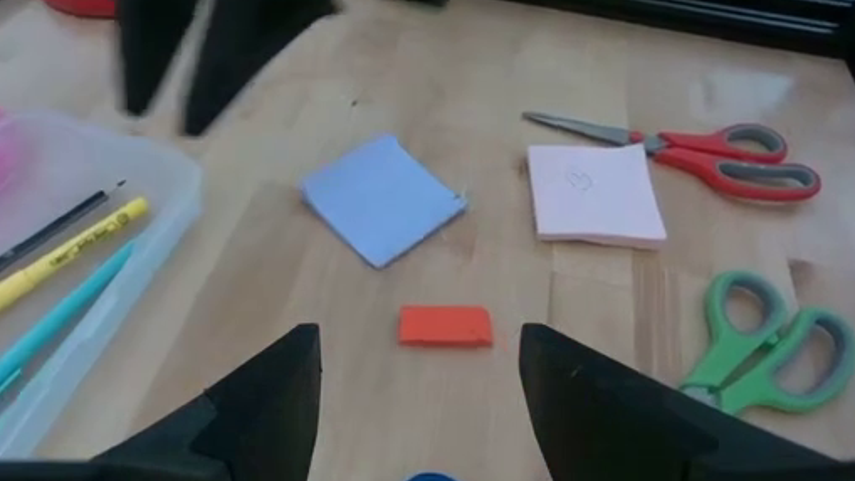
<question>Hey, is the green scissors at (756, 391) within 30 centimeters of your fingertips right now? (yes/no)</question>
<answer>Yes</answer>
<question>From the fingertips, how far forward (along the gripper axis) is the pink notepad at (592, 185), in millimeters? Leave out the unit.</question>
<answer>241</answer>
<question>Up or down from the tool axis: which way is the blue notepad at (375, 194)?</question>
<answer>down</answer>
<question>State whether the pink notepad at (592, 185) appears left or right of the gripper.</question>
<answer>right</answer>
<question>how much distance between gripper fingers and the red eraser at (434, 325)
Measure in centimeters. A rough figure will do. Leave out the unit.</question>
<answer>18</answer>
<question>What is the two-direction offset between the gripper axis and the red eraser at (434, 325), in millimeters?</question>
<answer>right: 21 / down: 76</answer>
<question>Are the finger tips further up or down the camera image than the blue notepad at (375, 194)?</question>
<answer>Down</answer>
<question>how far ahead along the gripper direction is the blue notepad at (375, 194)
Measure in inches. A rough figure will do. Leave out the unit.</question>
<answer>9</answer>
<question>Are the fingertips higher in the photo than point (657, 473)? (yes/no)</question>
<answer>Yes</answer>
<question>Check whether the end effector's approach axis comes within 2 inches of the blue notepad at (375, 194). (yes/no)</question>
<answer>Yes</answer>
